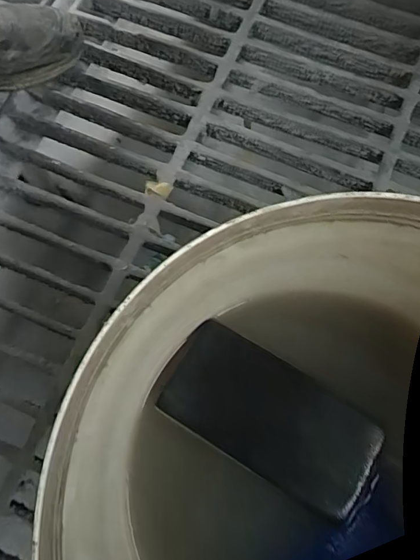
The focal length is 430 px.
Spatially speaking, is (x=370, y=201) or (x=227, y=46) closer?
(x=370, y=201)

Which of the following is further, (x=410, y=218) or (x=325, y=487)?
(x=325, y=487)

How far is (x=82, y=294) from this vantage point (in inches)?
18.26

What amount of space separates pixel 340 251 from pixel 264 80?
0.379 m

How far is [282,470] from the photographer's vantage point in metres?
0.259

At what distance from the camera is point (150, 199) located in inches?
19.28

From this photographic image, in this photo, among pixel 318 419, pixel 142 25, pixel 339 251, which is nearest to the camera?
pixel 339 251

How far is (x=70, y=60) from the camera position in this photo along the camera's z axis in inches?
20.99

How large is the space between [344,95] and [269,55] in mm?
110

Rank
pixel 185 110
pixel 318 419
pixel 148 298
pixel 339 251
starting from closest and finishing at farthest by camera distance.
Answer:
1. pixel 148 298
2. pixel 339 251
3. pixel 318 419
4. pixel 185 110

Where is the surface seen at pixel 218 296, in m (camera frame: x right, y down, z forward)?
(0.005, 0.010, 0.264)

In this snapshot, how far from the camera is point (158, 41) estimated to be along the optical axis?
57.6cm

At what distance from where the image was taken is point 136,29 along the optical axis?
583 mm

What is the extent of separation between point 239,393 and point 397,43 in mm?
532

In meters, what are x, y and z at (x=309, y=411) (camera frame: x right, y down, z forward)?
(0.061, 0.081, 0.268)

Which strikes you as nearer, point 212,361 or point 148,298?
point 148,298

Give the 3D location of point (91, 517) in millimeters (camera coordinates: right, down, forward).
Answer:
(-57, 115, 210)

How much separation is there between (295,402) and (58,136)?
0.439 m

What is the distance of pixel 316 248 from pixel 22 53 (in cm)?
44.9

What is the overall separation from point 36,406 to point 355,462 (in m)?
0.301

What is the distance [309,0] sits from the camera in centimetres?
58.1

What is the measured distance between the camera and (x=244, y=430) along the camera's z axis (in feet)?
0.845

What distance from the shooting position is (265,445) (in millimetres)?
257
